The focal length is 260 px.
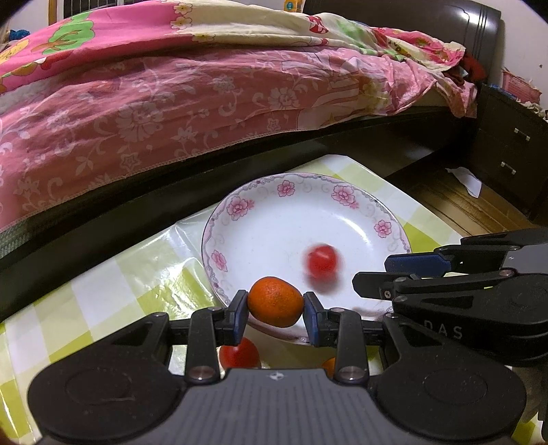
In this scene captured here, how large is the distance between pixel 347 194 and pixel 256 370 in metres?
0.234

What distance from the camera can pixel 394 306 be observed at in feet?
0.379

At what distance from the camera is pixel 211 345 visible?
75 mm

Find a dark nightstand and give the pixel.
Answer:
[510, 151]

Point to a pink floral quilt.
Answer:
[171, 102]

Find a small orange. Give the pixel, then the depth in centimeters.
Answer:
(275, 301), 13.2 centimeters

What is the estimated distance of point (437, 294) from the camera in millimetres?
100

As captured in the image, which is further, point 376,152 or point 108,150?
point 376,152

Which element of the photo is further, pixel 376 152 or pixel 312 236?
pixel 376 152

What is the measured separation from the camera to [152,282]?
20.9 centimetres

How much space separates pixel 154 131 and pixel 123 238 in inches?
4.33

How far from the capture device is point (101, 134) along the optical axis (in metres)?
0.169

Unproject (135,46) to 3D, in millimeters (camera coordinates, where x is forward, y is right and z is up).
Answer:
(165, -135, 184)

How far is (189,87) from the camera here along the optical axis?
0.661 ft

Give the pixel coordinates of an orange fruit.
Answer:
[329,365]

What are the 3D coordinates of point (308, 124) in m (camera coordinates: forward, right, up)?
(0.306, 0.042, 0.145)

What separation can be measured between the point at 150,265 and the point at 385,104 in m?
0.438

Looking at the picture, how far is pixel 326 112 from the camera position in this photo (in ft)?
1.042

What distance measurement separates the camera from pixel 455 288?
9.9cm

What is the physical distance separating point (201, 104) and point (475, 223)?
3.271ft

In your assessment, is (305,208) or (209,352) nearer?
(209,352)
